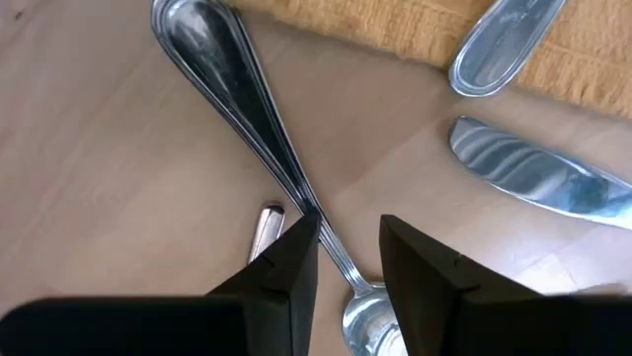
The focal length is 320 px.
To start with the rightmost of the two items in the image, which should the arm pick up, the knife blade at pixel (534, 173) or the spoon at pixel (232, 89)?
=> the knife blade
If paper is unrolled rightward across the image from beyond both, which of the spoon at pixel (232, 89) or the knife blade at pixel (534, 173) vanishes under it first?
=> the spoon
